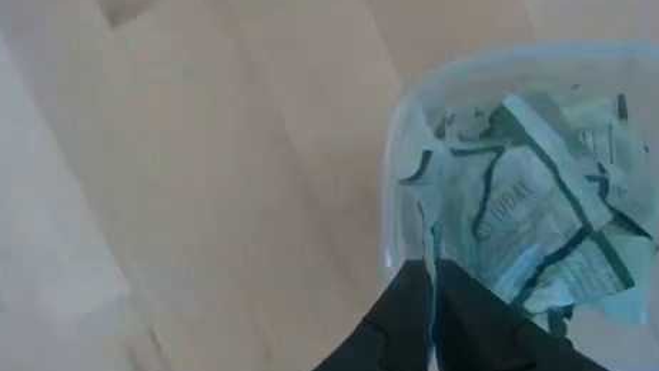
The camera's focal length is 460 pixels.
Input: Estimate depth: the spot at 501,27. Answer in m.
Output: 0.147
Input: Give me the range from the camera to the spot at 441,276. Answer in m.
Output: 0.086
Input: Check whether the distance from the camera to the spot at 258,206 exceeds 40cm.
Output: No
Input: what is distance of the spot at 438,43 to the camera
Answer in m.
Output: 0.154
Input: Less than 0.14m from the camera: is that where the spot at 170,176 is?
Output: No
